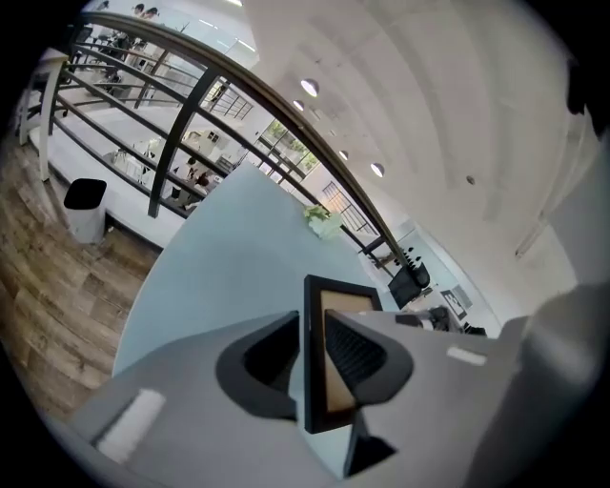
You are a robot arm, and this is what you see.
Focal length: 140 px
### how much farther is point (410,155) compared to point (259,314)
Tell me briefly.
312.4cm behind.

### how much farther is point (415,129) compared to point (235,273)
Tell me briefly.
224.2cm behind.

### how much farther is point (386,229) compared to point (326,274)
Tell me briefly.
60.4cm behind.

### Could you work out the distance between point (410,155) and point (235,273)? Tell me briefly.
About 506.0cm apart.

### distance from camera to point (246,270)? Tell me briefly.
18.4cm or so.

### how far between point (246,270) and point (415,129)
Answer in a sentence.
I'd say 441.5cm.

